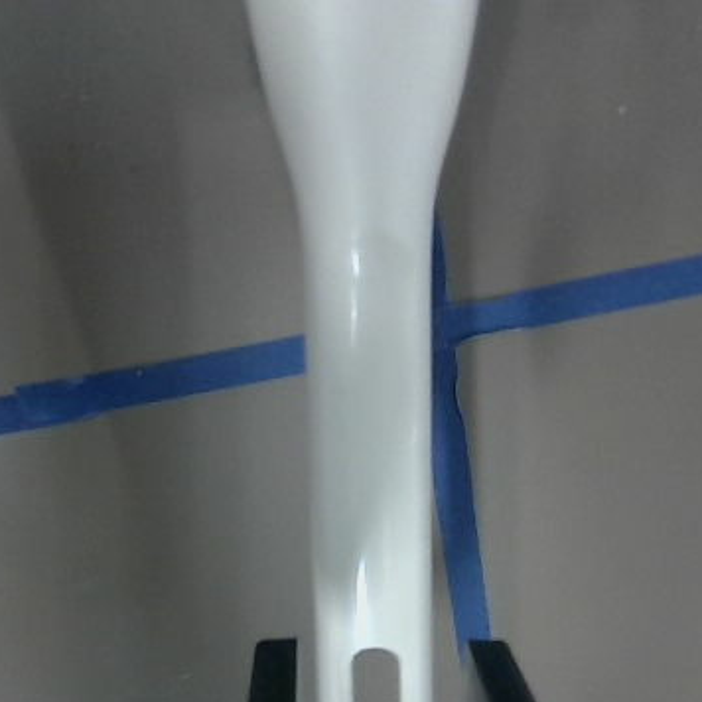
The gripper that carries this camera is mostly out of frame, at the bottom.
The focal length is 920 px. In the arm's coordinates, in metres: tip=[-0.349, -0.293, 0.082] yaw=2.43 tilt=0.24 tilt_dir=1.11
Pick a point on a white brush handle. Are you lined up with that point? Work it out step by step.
White brush handle: pixel (363, 73)
Spot straight below the gripper: (371, 605)
Error right in the picture ≈ -0.001 m
Error up in the picture ≈ 0.098 m
Picture right, in the arm's axes = (cos(yaw), sin(yaw)) = (cos(2.43), sin(2.43)) = (-0.757, 0.653)
Picture up, in the arm's axes = (-sin(yaw), cos(yaw)) = (-0.653, -0.757)
Move = error right * picture right + error up * picture up = -0.001 * (-0.757, 0.653) + 0.098 * (-0.653, -0.757) = (-0.063, -0.075) m
Goal = tip + move = (-0.349, -0.293) + (-0.063, -0.075) = (-0.412, -0.368) m
Distance to move = sqrt((-0.063)^2 + (-0.075)^2) = 0.098 m
Lined up (within 0.02 m)? 0.098 >= 0.02, so no
